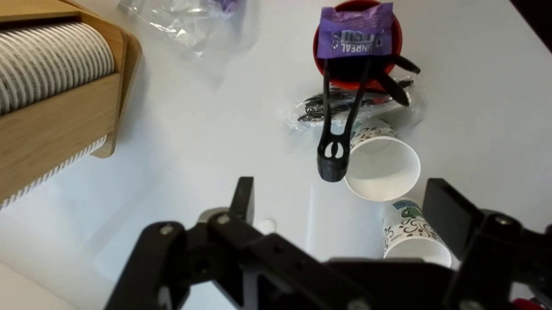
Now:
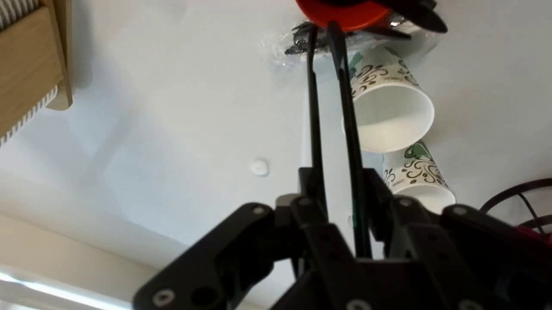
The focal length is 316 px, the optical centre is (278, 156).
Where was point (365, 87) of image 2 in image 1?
[362, 141]
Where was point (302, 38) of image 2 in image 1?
[312, 107]
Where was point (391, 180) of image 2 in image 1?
[390, 236]
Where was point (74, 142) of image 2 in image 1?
[102, 192]
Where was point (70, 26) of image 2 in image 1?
[130, 91]
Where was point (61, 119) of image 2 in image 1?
[97, 169]
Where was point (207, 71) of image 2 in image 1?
[231, 132]
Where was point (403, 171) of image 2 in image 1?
[401, 227]
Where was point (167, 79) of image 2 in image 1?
[197, 137]
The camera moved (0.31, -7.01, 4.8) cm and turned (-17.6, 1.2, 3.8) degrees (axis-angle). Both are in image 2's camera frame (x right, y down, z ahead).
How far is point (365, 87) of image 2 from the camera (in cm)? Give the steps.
In image 1: (362, 141)
Lens distortion: small
With the camera's turn undone = (362, 141) rotated by (17.6, -1.2, -3.8) degrees = (356, 34)
Disparity in y = 34 - 87 = -53 px
Pixels from centre = 34 - 156 = -122 px
Depth = (focal length * move down - pixels from centre * move ahead) / disparity = (316 * (-7.01) - (-122) * 4.8) / (-53) = (-2215.16 - (-585.6)) / (-53) = -1629.56 / (-53) = 30.7 cm
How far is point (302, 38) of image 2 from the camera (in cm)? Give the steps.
In image 1: (312, 107)
Lens distortion: small
With the camera's turn undone = (312, 107) rotated by (17.6, -1.2, -3.8) degrees = (301, -3)
Disparity in y = -3 - 38 = -41 px
Pixels from centre = -3 - 156 = -159 px
Depth = (focal length * move down - pixels from centre * move ahead) / disparity = (316 * (-7.01) - (-159) * 4.8) / (-41) = (-2215.16 - (-763.2)) / (-41) = -1451.96 / (-41) = 35.4 cm
